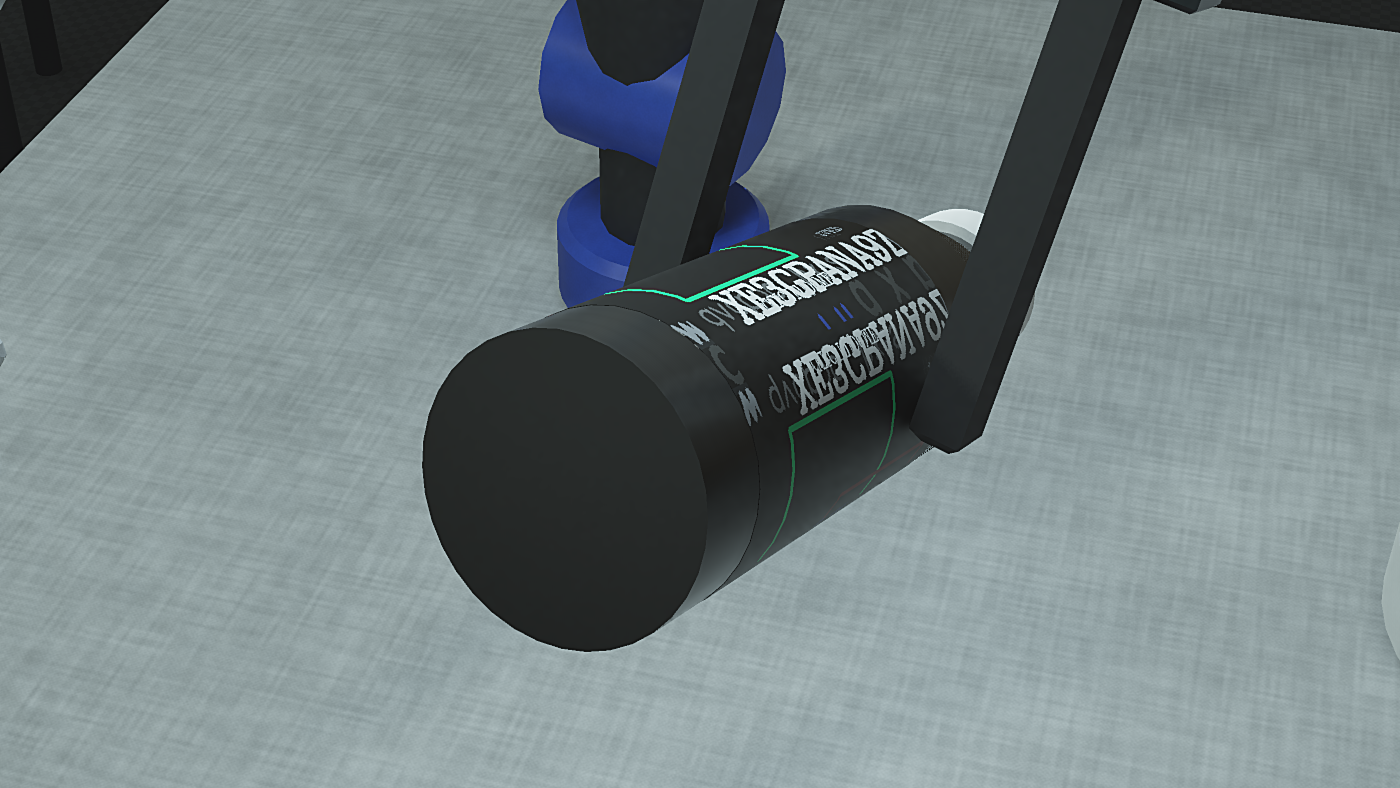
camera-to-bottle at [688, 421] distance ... 28.9 centimeters
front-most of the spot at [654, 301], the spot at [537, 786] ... The spot at [654, 301]
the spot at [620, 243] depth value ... 81.4 centimeters
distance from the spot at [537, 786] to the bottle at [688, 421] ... 38.3 centimeters
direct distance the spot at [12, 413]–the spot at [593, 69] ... 24.4 centimeters
